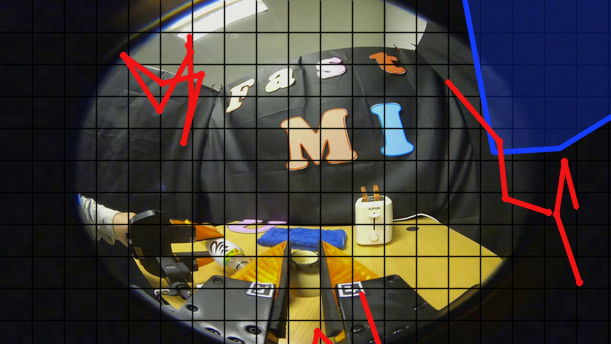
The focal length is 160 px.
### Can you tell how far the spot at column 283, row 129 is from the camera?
85.1 cm

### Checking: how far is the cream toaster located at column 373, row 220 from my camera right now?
41.9 cm

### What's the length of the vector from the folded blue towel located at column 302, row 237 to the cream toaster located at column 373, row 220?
25.3 cm

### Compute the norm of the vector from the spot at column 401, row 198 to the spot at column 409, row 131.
36.9 cm

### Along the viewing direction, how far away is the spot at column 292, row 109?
85.7 cm

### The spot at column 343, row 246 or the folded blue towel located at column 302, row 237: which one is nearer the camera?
the spot at column 343, row 246

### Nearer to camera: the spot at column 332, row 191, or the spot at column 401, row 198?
the spot at column 401, row 198

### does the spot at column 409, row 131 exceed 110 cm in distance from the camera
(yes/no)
no

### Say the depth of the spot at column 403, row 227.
50.8 cm

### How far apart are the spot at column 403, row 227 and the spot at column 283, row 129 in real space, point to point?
84.2 cm

